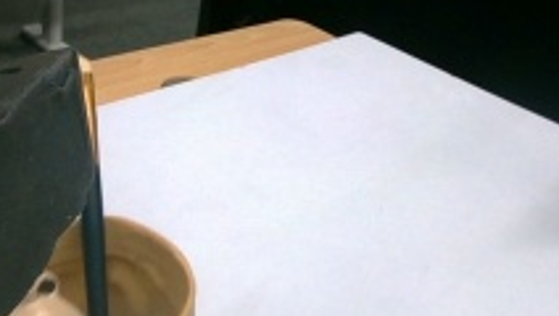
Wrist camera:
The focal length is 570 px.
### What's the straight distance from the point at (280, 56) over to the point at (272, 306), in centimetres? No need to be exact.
roughly 32 centimetres

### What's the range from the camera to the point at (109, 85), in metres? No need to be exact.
roughly 0.49 metres

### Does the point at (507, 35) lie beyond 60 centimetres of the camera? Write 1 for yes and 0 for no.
1

